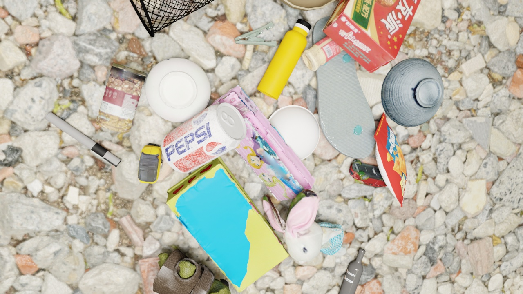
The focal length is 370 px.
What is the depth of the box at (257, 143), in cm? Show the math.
Edge pixels: (220, 96), (298, 193)
True span ≈ 22.3 cm
Apparent span = √((298 - 220)² + (193 - 96)²) = 124 px
Depth = focal length × true span / apparent span = 370 × 22.3 / 124 = 66.5 cm
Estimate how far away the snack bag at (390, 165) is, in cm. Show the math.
Edge pixels: (383, 113), (401, 206)
True span ≈ 17.9 cm
Apparent span = √((401 - 383)² + (206 - 113)²) = 95 px
Depth = focal length × true span / apparent span = 370 × 17.9 / 95 = 69.7 cm
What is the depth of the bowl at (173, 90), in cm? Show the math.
Edge pixels: (144, 90), (211, 90)
True span ≈ 11.2 cm
Apparent span = 211 - 144 = 67 px
Depth = focal length × true span / apparent span = 370 × 11.2 / 67 = 61.9 cm
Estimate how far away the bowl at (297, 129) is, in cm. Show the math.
Edge pixels: (277, 109), (312, 152)
True span ≈ 10.4 cm
Apparent span = √((312 - 277)² + (152 - 109)²) = 55 px
Depth = focal length × true span / apparent span = 370 × 10.4 / 55 = 70.0 cm
